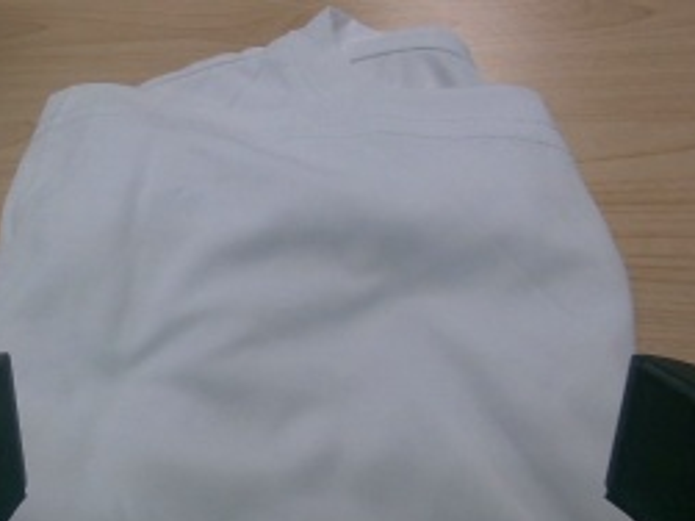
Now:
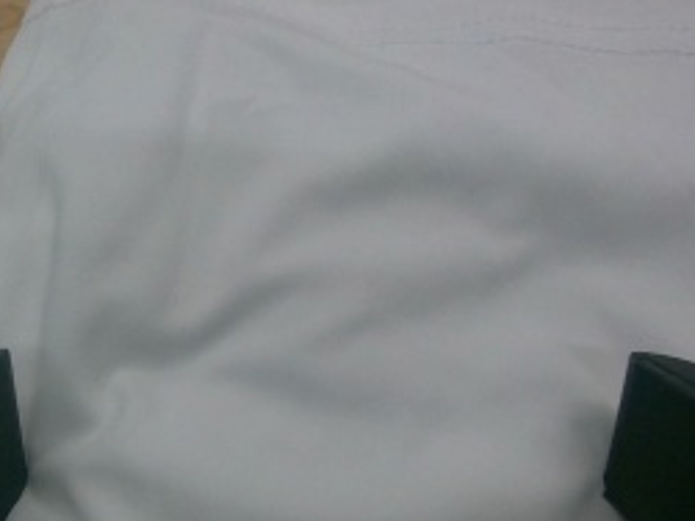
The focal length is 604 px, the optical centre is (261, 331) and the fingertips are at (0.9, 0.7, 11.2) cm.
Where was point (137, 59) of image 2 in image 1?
[107, 163]
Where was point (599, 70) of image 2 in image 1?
[436, 154]
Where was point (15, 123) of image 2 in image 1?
[24, 213]
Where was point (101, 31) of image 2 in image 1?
[83, 144]
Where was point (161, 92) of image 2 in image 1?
[122, 187]
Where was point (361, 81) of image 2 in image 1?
[263, 171]
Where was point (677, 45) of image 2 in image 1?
[494, 131]
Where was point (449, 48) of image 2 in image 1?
[332, 142]
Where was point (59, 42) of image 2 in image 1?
[55, 154]
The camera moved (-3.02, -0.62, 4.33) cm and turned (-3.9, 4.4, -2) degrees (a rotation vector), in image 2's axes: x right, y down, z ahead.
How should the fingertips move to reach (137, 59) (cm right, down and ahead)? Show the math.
In image 1: (107, 163)
Lens distortion: small
With the camera's turn undone = (107, 163) rotated by (3.9, -4.4, 2) degrees = (59, 107)
Shift in x = 59 − 137 = -78 px
Pixels from centre = 59 − 261 = -202 px
Depth = (focal length × move right − pixels from centre × move ahead) ÷ shift = (604 × (-3.02) − (-202) × 4.33) ÷ (-78) = (-1824.08 − (-874.66)) ÷ (-78) = -949.42 ÷ (-78) = 12.2 cm
Right of the camera = (x − centre x) × depth ÷ focal length = (137 − 261) × 12.2 ÷ 604 = -2.5 cm
Down from the camera = (y − centre y) × depth ÷ focal length = (59 − 331) × 12.2 ÷ 604 = -5.5 cm
From the fingertips = (right, down, depth) − fingertips = (-2.5, -5.5, 12.2) − (0.9, 0.7, 11.2) = (-3.4, -6.2, 1.0) cm
Between the fingers? no
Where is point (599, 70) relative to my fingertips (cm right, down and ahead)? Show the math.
In image 1: (436, 154)
Lens distortion: small
With the camera's turn undone = (436, 154) rotated by (3.9, -4.4, 2) degrees = (397, 118)
Shift in x = 397 − 599 = -202 px
Pixels from centre = 397 − 261 = 136 px
Depth = (focal length × move right − pixels from centre × move ahead) ÷ shift = (604 × (-3.02) − 136 × 4.33) ÷ (-202) = (-1824.08 − 588.88) ÷ (-202) = -2412.96 ÷ (-202) = 11.9 cm
Right of the camera = (x − centre x) × depth ÷ focal length = (599 − 261) × 11.9 ÷ 604 = 6.7 cm
Down from the camera = (y − centre y) × depth ÷ focal length = (70 − 331) × 11.9 ÷ 604 = -5.1 cm
From the fingertips = (right, down, depth) − fingertips = (6.7, -5.1, 11.9) − (0.9, 0.7, 11.2) = (5.8, -5.8, 0.7) cm
Between the fingers? no
